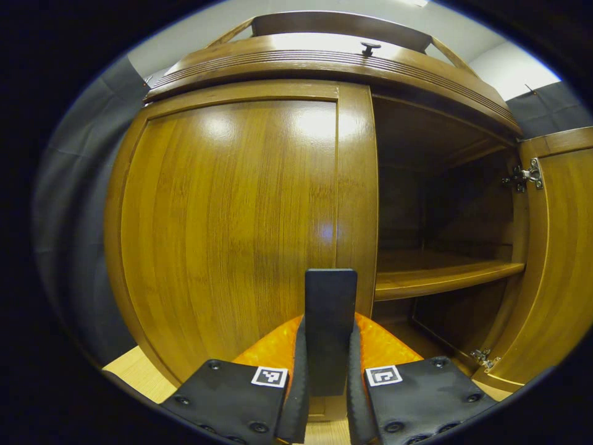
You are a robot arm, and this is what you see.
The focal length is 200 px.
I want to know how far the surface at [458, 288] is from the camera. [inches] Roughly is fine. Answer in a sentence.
Relative to the camera, the surface at [458, 288] sits at a depth of 6 in.
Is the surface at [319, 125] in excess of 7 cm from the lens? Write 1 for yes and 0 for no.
1
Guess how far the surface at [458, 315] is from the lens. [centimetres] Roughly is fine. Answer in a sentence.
The camera sees the surface at [458, 315] at a depth of 27 cm.
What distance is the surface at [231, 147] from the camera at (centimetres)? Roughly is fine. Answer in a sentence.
Along the camera's viewing axis, the surface at [231, 147] is 15 cm out.
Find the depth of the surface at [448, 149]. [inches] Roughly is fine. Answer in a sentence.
From the viewpoint of this photo, the surface at [448, 149] is 9 in away.
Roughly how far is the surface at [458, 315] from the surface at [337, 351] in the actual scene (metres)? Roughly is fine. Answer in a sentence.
The Euclidean distance from the surface at [458, 315] to the surface at [337, 351] measures 0.38 m.
